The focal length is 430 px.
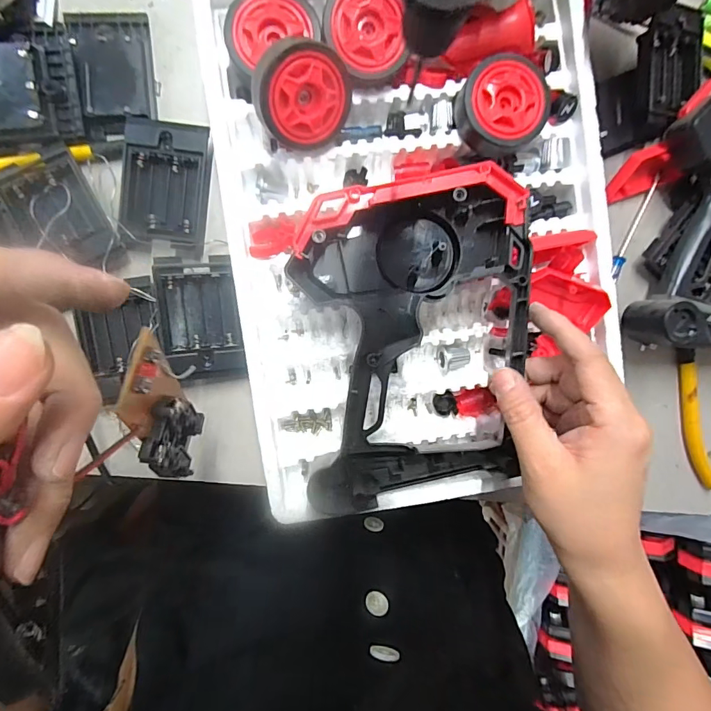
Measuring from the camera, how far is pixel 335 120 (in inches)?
10.62

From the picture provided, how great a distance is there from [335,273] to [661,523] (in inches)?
18.65

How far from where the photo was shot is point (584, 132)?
293mm

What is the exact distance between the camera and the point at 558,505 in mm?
224

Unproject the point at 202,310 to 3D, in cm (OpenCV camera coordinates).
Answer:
(-10.7, -3.1, 30.1)

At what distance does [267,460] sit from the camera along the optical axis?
279 mm

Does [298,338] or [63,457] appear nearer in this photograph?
[63,457]

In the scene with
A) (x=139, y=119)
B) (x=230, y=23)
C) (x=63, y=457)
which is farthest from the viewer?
(x=139, y=119)

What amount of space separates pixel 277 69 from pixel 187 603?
1.265ft

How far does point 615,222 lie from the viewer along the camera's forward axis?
33.8cm

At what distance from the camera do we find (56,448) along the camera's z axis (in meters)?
0.115

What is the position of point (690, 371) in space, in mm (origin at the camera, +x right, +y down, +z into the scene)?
(264, 13, 339)

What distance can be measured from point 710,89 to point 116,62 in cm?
40.6

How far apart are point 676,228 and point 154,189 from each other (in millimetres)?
382

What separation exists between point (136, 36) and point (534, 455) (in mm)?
365

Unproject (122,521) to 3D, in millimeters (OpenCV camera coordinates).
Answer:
(-306, 218, 565)

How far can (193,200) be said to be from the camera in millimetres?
300

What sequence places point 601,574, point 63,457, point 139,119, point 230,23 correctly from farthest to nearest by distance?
1. point 139,119
2. point 230,23
3. point 601,574
4. point 63,457

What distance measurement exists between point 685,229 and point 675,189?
39mm

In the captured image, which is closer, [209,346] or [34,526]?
[34,526]

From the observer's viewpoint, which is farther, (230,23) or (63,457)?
(230,23)

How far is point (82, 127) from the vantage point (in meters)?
0.285

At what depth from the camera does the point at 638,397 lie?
34.4cm
